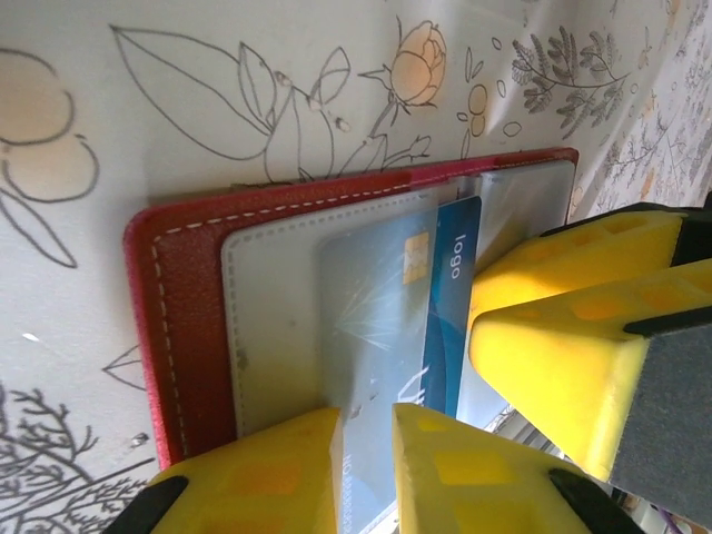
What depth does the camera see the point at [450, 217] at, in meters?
About 0.110 m.
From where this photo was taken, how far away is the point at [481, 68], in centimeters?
About 11.0 cm from the camera.
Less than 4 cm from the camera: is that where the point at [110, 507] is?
no
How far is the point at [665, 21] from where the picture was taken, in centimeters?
Close to 20.5 cm.
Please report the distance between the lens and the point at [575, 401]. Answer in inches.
3.6 in.
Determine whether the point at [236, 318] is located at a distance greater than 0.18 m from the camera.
no
